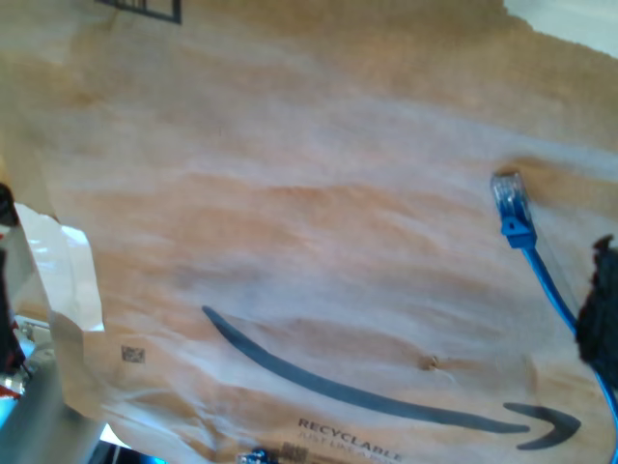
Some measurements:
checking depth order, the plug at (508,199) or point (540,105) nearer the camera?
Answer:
The closer one is point (540,105).
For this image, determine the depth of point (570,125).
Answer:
Its depth is about 22.0 centimetres.
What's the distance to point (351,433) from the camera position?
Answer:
Depth: 48.1 centimetres.
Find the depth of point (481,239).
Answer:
The camera is 29.3 centimetres from point (481,239).
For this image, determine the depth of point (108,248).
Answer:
I'd say 38.1 centimetres.
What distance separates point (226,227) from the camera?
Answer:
It's roughly 33.6 centimetres from the lens.
